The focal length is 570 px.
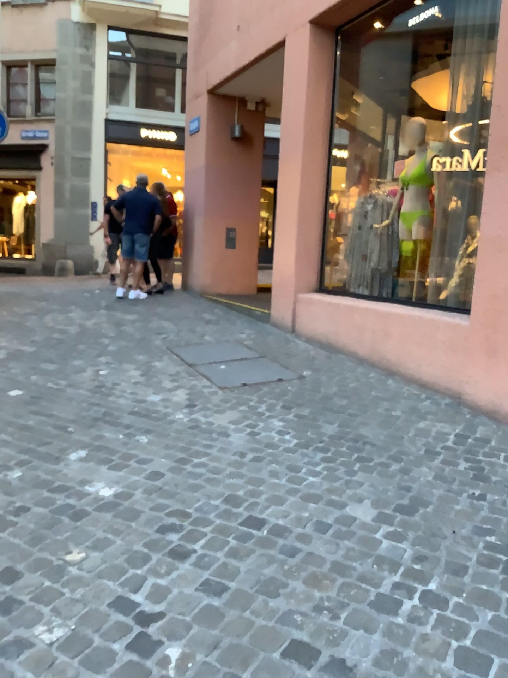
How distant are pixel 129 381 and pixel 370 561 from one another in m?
2.64

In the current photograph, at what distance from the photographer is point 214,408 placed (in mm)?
3682

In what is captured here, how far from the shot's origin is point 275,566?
6.47 feet

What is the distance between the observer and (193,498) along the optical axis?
2.47 m

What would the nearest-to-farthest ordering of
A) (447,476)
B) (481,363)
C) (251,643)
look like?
(251,643) → (447,476) → (481,363)

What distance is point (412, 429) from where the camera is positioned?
3.30 m

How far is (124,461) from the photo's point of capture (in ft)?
9.36

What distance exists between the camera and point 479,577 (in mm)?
1919

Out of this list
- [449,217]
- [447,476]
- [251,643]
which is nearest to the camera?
[251,643]

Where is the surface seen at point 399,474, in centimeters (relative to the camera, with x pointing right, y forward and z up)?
(70, 271, -68)

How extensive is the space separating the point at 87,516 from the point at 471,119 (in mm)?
3858

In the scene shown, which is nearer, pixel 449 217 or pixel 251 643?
pixel 251 643

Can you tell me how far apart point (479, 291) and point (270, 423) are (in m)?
1.56

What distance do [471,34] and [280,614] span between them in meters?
4.26

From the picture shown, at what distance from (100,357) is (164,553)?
3.06 m

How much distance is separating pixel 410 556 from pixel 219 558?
0.68m

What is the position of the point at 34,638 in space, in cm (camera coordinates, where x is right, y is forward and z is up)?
(-64, 167, -90)

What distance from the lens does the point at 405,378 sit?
4324 millimetres

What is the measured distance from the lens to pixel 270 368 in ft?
15.1

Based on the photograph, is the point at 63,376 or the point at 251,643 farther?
the point at 63,376

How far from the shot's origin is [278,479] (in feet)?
8.71

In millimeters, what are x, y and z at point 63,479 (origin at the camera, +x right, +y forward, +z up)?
(-883, 2656, -689)
